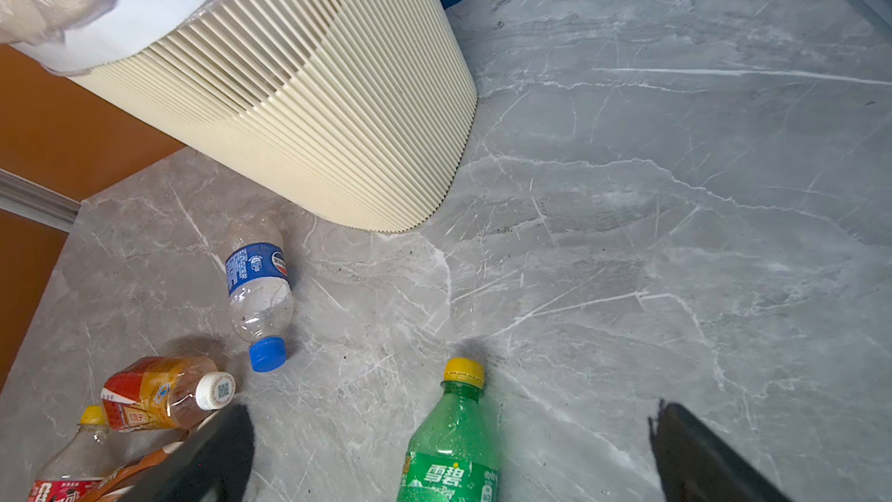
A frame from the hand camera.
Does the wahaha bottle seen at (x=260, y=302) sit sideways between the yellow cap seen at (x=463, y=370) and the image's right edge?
no
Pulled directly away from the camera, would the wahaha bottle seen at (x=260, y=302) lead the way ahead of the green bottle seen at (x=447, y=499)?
yes
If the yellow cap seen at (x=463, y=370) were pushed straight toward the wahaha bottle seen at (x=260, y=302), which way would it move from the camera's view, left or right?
left
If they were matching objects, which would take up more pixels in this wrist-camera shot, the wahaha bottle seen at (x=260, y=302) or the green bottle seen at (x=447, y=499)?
the green bottle
